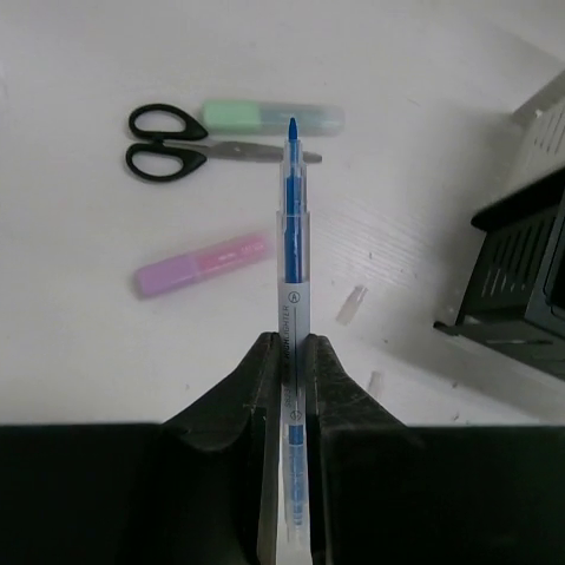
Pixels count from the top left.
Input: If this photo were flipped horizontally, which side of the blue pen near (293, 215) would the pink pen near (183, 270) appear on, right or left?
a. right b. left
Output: a. right
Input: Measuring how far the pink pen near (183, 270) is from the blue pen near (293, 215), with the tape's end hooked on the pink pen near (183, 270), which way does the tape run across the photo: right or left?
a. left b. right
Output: b. right
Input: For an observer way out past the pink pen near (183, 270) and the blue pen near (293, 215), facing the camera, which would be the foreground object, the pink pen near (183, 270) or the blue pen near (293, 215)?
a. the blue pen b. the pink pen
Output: b. the pink pen
